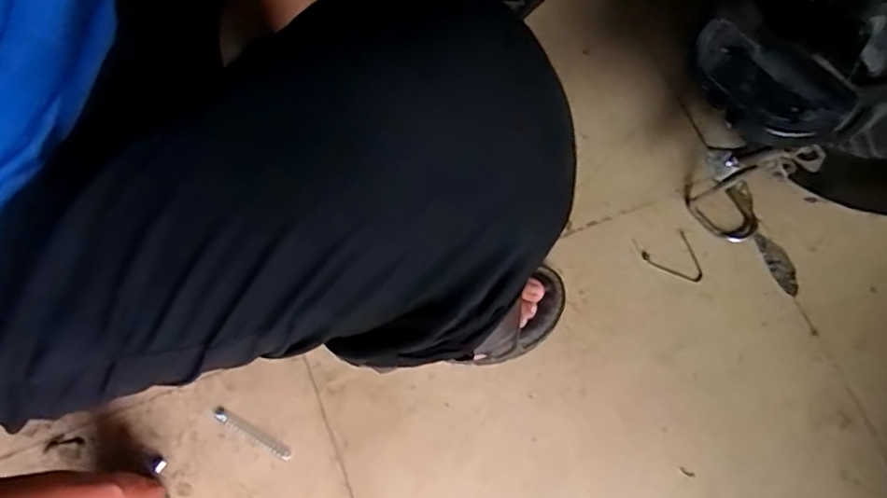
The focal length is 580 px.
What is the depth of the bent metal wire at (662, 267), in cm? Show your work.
Endpoints: (632, 238), (701, 280)
Actual size ≈ 10.4 cm
Apparent size = √((701 - 632)² + (280 - 238)²) = 81 px
Depth = focal length × actual size / apparent size = 580 × 10.4 / 81 = 74.5 cm
